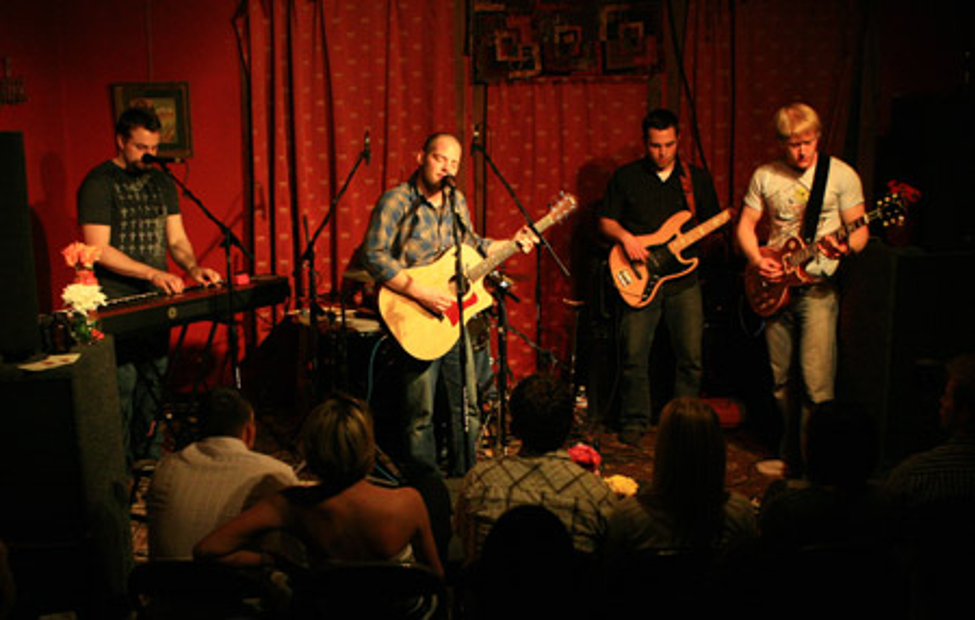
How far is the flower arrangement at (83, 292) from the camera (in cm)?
331.4
